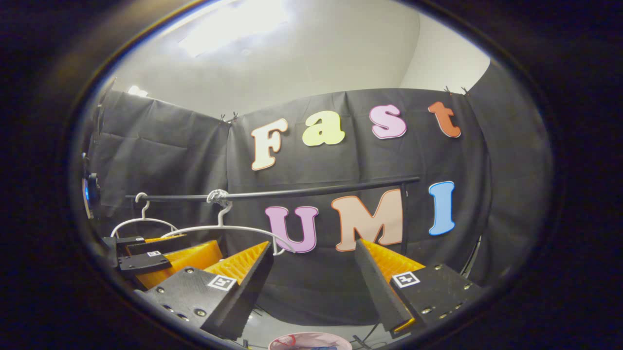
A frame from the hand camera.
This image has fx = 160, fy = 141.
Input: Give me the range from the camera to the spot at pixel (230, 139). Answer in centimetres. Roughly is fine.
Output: 103
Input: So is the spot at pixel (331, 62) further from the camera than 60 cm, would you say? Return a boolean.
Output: True
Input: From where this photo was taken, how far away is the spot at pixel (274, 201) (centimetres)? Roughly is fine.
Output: 81
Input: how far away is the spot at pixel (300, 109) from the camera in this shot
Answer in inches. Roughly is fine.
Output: 36
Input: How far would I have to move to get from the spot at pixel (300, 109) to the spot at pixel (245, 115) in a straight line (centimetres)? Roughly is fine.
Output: 48
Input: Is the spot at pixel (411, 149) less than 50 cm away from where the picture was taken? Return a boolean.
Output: False
